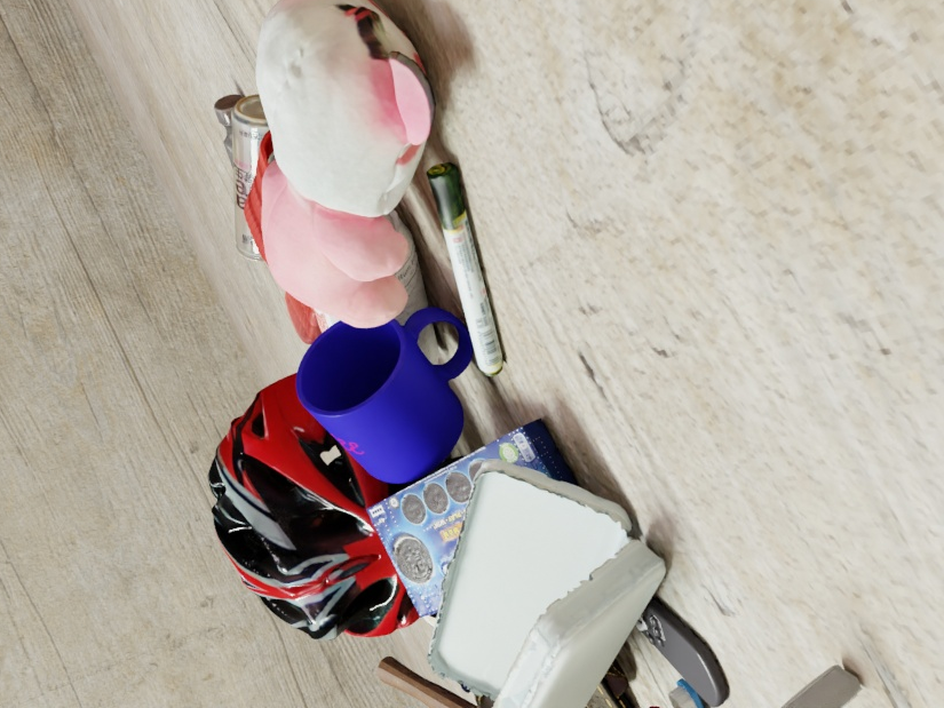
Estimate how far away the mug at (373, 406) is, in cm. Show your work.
Edges: (389, 321), (389, 484)
Physical span across the view ≈ 10.6 cm
Apparent span = 484 - 321 = 163 px
Focal length ≈ 1050 px
Depth = focal length * physical span / apparent span = 1050 * 10.6 / 163 = 68.3 cm
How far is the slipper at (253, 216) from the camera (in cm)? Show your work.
Edges: (261, 139), (314, 341)
Physical span across the view ≈ 16.3 cm
Apparent span = sqrt((314 - 261)^2 + (341 - 139)^2) = 209 px
Depth = focal length * physical span / apparent span = 1050 * 16.3 / 209 = 81.9 cm
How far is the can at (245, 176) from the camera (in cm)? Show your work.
Edges: (250, 94), (243, 254)
Physical span across the view ≈ 13.4 cm
Apparent span = sqrt((250 - 243)^2 + (254 - 94)^2) = 160 px
Depth = focal length * physical span / apparent span = 1050 * 13.4 / 160 = 87.9 cm
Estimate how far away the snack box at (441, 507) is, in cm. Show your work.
Edges: (394, 566), (570, 468)
Physical span across the view ≈ 12.6 cm
Apparent span = sqrt((570 - 394)^2 + (566 - 468)^2) = 201 px
Depth = focal length * physical span / apparent span = 1050 * 12.6 / 201 = 65.8 cm
